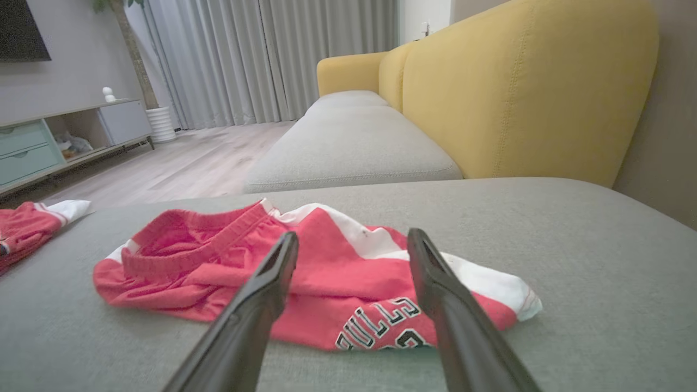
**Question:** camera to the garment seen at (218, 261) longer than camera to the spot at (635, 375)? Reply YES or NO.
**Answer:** YES

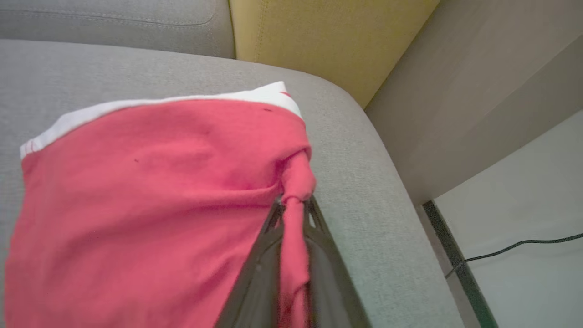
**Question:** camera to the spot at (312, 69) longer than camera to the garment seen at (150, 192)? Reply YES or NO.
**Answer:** YES

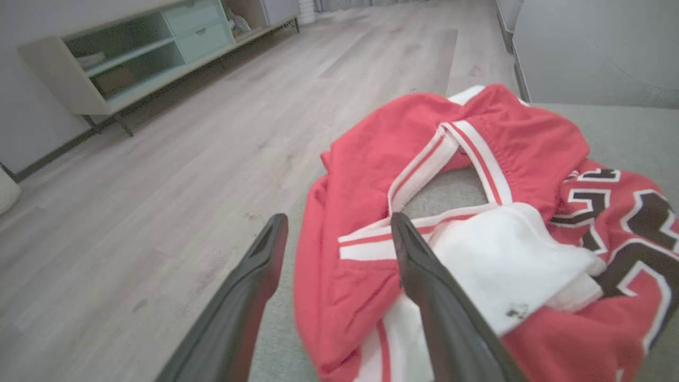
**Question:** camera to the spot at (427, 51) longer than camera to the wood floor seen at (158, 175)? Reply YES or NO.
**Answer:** YES

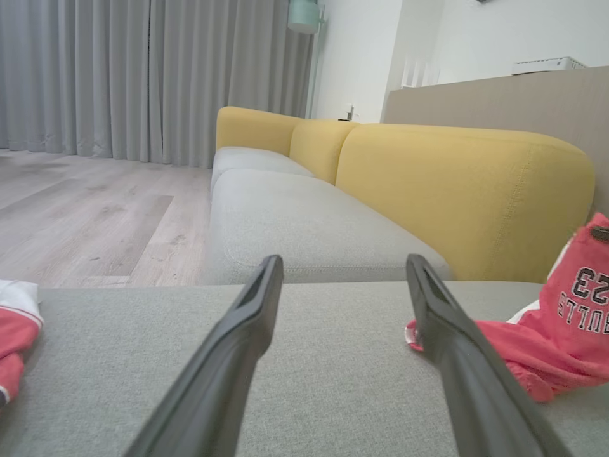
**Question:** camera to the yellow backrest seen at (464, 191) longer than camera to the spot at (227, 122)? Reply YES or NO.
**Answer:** NO

